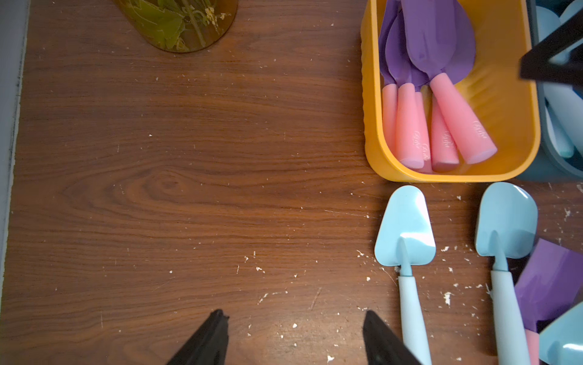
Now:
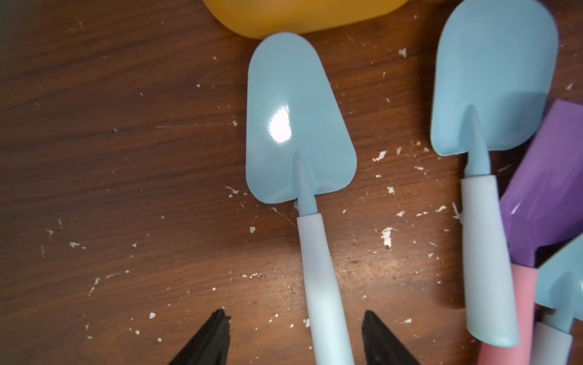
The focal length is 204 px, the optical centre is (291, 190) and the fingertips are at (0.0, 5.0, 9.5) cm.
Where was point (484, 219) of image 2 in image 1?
[507, 296]
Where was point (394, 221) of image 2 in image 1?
[452, 288]
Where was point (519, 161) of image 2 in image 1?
[524, 266]
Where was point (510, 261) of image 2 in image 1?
[523, 325]
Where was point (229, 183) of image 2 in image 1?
[359, 248]
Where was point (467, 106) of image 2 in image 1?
[493, 231]
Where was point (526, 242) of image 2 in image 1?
[530, 316]
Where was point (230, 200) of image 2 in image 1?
[357, 258]
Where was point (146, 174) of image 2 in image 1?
[312, 235]
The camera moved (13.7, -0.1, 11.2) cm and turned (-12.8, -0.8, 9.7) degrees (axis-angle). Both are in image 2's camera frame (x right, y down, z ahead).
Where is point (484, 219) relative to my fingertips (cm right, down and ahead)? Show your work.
Same point in image 1: (507, 296)
Lens distortion: small, but non-square pixels can throw off triangulation
Depth ≈ 13.6 cm
Right of the camera ≈ 12.9 cm
Down from the camera ≈ 1.7 cm
Offset = (right, down, depth) - fingertips = (12.9, 1.7, 13.6) - (0.0, 5.0, 9.5) = (12.9, -3.3, 4.1) cm
Between the fingers? no
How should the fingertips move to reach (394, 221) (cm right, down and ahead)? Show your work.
Same point in image 1: (452, 288)
Lens distortion: small
Without the rotation = (452, 288) rotated by (12.8, 0.8, -9.7) degrees = (456, 211)
Disparity in x = 456 - 394 = 62 px
Pixels from centre = 456 - 291 = 165 px
Depth = (focal length * move right - pixels from centre * move ahead) / disparity = (204 * 13.7 - 165 * 11.2) / 62 = (2794.8 - 1848) / 62 = 946.8 / 62 = 15.3 cm
Right of the camera ≈ 7.8 cm
Down from the camera ≈ 2.1 cm
Offset = (right, down, depth) - fingertips = (7.8, 2.1, 15.3) - (0.0, 5.0, 9.5) = (7.8, -2.9, 5.8) cm
Between the fingers? no
